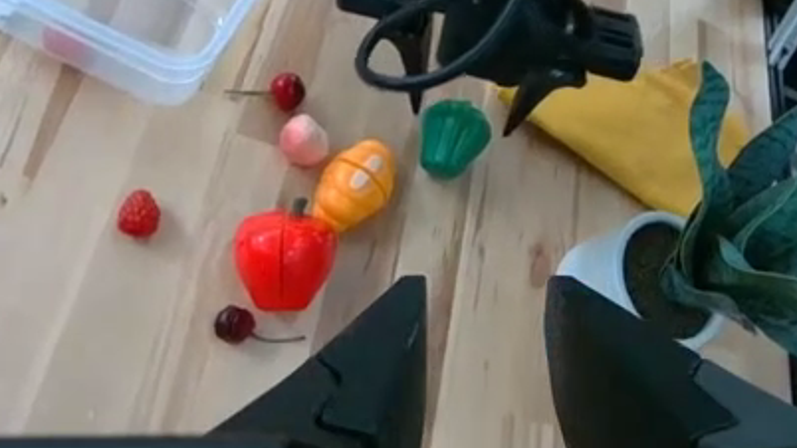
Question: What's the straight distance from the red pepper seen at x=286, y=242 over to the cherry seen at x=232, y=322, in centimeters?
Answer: I get 5.6 centimeters.

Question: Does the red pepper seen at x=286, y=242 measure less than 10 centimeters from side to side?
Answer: Yes.

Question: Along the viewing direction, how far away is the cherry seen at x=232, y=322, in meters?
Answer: The depth is 0.365 meters.

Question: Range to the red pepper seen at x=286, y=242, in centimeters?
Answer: It's about 36.0 centimeters away.

